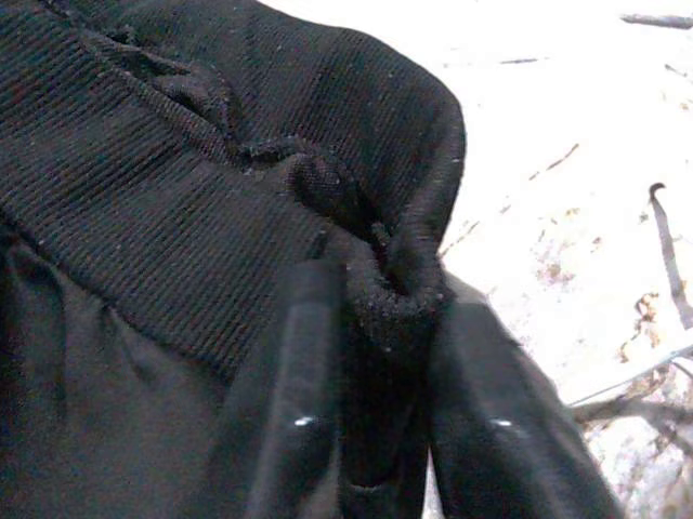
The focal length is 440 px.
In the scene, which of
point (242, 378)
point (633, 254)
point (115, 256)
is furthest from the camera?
point (633, 254)

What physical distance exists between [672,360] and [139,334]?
745 millimetres

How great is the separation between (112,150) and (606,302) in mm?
821

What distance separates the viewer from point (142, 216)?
0.309ft

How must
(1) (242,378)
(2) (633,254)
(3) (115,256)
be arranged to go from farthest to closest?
(2) (633,254) > (3) (115,256) > (1) (242,378)

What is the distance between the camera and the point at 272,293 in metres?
0.088

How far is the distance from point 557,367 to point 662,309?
22.6 centimetres

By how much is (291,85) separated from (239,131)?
0.017m

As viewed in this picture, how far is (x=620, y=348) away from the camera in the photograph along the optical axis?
0.718 m

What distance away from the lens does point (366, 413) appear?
85mm

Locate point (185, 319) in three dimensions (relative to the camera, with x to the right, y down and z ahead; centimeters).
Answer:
(-3.3, 1.2, 8.9)

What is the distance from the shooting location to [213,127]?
108 mm

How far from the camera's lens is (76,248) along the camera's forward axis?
3.65 inches

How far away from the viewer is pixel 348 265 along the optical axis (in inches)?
3.38

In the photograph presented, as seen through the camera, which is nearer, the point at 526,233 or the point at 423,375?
the point at 423,375

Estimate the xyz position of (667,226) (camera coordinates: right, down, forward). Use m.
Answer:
(0.588, -0.061, 0.822)

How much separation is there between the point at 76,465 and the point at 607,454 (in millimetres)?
756

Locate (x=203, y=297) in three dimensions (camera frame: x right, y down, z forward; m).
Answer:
(-0.030, 0.008, 0.090)

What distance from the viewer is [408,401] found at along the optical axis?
83mm

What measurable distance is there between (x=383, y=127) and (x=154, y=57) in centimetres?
6.1

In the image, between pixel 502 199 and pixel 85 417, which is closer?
pixel 85 417

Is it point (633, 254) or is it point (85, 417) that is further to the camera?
point (633, 254)

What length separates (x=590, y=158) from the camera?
0.877 metres
